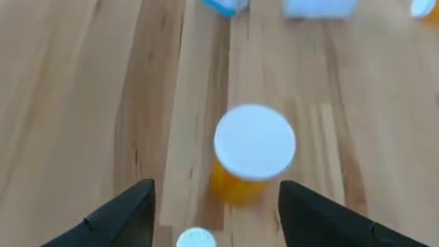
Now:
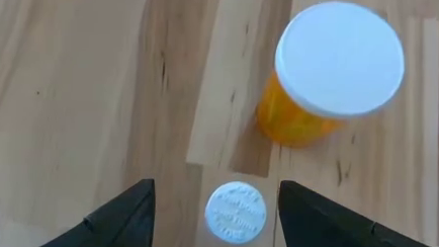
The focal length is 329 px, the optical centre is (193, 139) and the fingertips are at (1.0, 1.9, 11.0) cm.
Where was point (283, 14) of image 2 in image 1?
[222, 106]
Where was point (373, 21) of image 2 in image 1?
[273, 116]
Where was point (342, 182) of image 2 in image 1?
[278, 229]
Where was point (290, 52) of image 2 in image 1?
[224, 141]
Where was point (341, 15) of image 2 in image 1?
[253, 113]
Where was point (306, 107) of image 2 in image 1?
[242, 176]
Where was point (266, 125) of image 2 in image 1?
[218, 191]
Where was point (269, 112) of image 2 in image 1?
[219, 181]
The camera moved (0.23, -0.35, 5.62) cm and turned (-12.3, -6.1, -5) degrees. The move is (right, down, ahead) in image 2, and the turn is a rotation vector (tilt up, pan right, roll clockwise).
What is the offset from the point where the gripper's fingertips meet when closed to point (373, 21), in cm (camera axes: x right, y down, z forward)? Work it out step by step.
In image 1: (273, 116)
Lens distortion: small
Corrected for the turn = (273, 116) rotated by (12.3, 6.1, 5) degrees = (320, 50)
Shift in x = 320 - 373 = -53 px
Pixels from centre = 320 - 193 = 127 px
Depth = (focal length · move right - pixels from centre · move ahead) / shift = (329 · 0.23 - 127 · 5.62) / (-53) = (75.67 - 713.74) / (-53) = -638.07 / (-53) = 12.0 cm
Right of the camera = (x - centre x) · depth / focal length = (373 - 193) · 12.0 / 329 = 6.6 cm
Down from the camera = (y - centre y) · depth / focal length = (21 - 139) · 12.0 / 329 = -4.3 cm
From the fingertips = (right, down, depth) - fingertips = (6.6, -4.3, 12.0) - (1.0, 1.9, 11.0) = (5.6, -6.2, 1.0) cm
Between the fingers? no
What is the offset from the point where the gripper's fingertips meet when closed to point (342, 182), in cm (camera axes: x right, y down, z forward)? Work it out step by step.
In image 1: (278, 229)
Lens distortion: small
Corrected for the turn = (278, 229) rotated by (12.3, 6.1, 5) degrees = (307, 166)
Shift in x = 307 - 342 = -35 px
Pixels from centre = 307 - 193 = 114 px
Depth = (focal length · move right - pixels from centre · move ahead) / shift = (329 · 0.23 - 114 · 5.62) / (-35) = (75.67 - 640.68) / (-35) = -565.01 / (-35) = 16.1 cm
Right of the camera = (x - centre x) · depth / focal length = (342 - 193) · 16.1 / 329 = 7.3 cm
Down from the camera = (y - centre y) · depth / focal length = (182 - 139) · 16.1 / 329 = 2.1 cm
From the fingertips = (right, down, depth) - fingertips = (7.3, 2.1, 16.1) - (1.0, 1.9, 11.0) = (6.3, 0.2, 5.1) cm
Between the fingers? no
